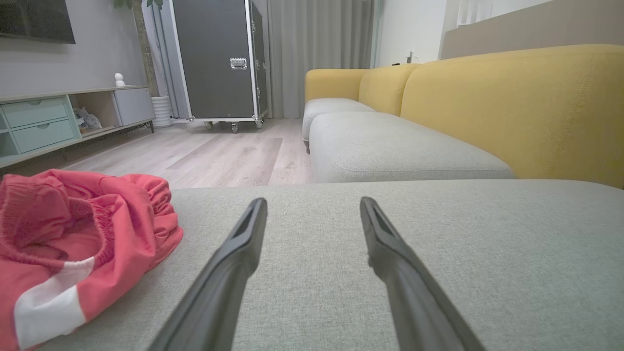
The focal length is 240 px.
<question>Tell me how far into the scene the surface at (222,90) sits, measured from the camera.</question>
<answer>242 centimetres.</answer>
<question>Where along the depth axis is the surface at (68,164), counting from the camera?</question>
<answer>166 centimetres.</answer>
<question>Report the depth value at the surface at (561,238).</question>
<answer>29 centimetres.</answer>
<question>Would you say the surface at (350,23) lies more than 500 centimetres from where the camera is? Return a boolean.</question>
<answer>False</answer>
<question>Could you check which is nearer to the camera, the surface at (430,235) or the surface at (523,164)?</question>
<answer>The surface at (430,235).</answer>
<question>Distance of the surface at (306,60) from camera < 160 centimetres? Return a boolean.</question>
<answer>False</answer>
